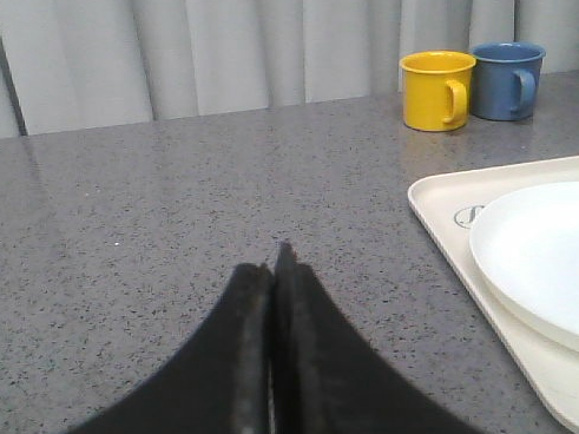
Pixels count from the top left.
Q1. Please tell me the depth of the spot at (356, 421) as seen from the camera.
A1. approximately 6.8 centimetres

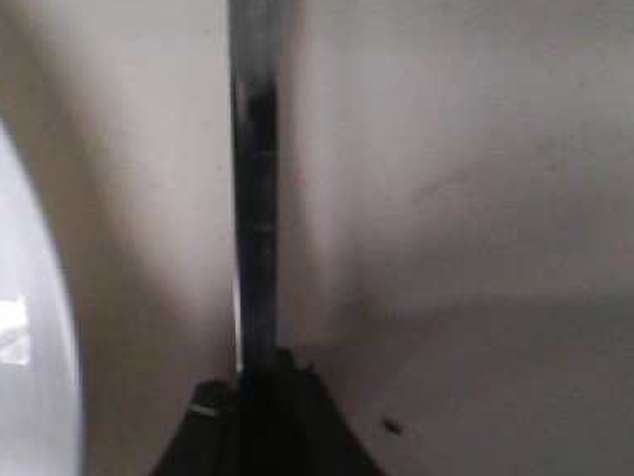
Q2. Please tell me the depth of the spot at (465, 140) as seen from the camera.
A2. approximately 12.4 centimetres

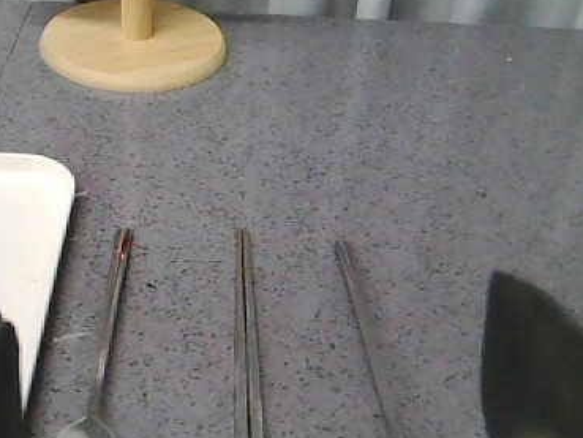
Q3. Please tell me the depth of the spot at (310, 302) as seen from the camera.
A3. approximately 42.0 centimetres

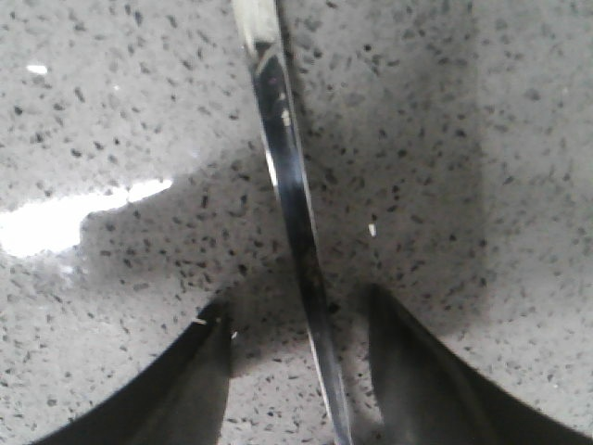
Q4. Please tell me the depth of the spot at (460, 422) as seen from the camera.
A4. approximately 6.5 centimetres

